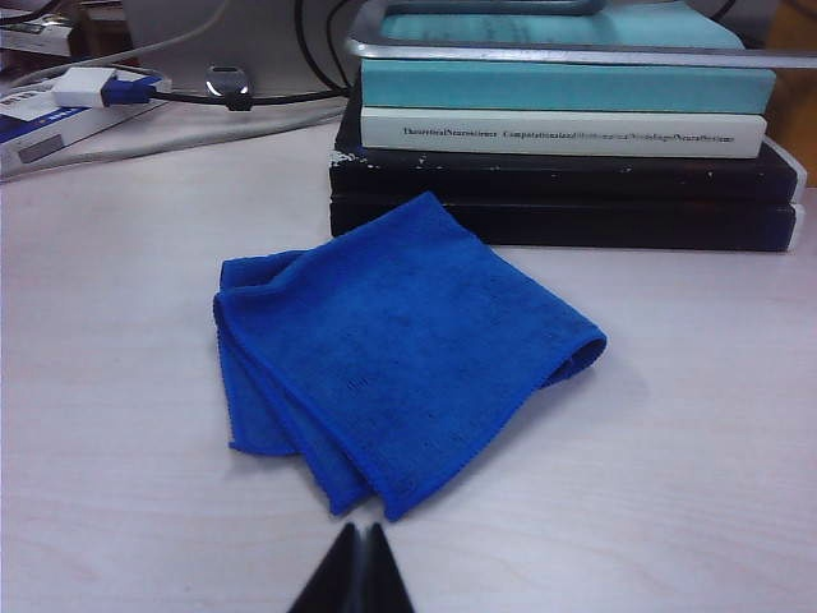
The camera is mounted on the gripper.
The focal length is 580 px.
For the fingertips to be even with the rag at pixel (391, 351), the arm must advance 0.161 meters.
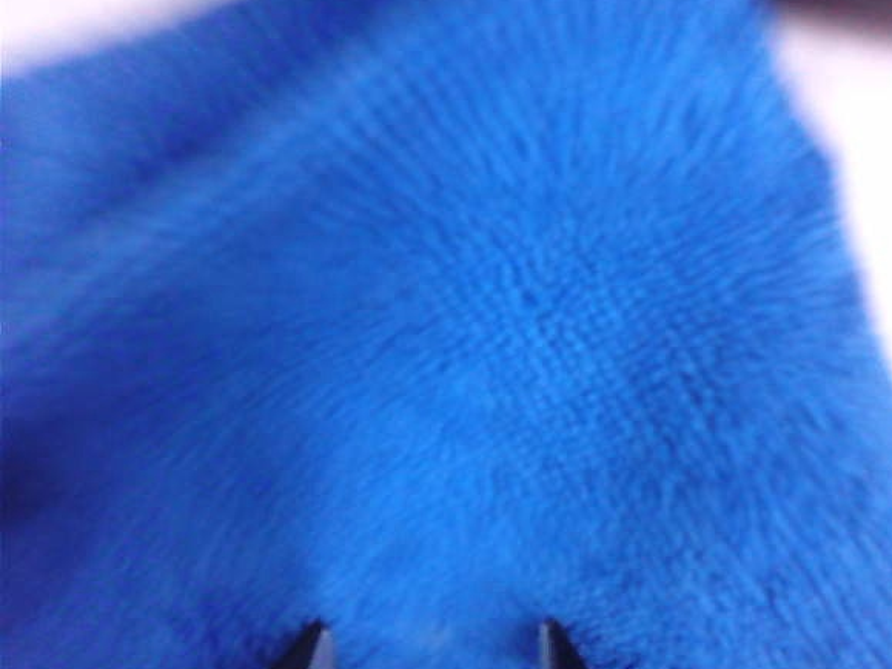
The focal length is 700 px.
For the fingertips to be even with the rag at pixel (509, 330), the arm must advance 0.039 meters.
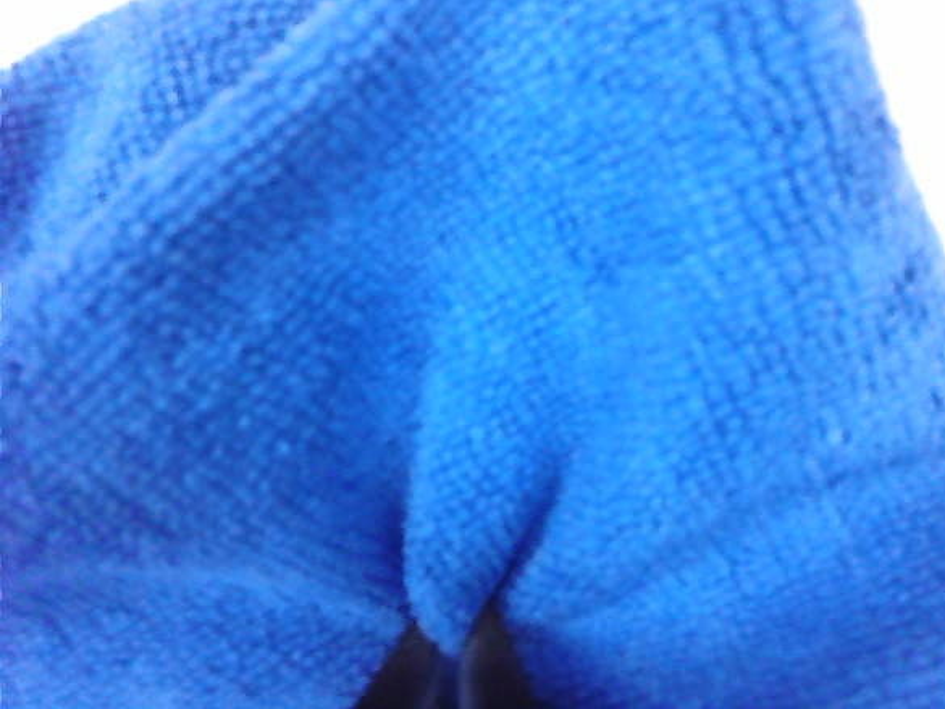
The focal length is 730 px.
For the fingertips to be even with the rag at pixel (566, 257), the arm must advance 0.011 meters.
